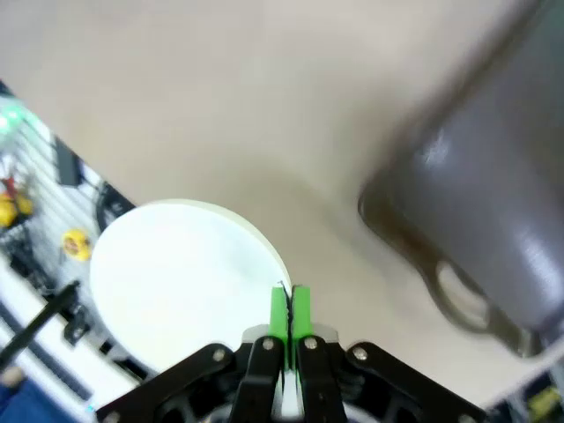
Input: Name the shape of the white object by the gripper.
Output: Round, like a disc
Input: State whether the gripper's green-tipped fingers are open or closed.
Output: Closed or nearly closed
Input: The spot at (x=283, y=224) is how far from the camera? I need it in millimetres. Leave out the unit.
Output: 265
Input: Say the depth of the spot at (x=312, y=40). I need it in millimetres. Leave out the unit.
Output: 201
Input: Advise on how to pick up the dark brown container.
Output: Grip it firmly by its looped handle and keep it level while lifting.
Input: From this vantage point, how far off is the spot at (x=501, y=251)? I need it in millimetres. Leave out the unit.
Output: 230
Input: How far off is the tray near (x=493, y=185) from whoever took this picture? I need it in millimetres. Leave out the unit.
Output: 211
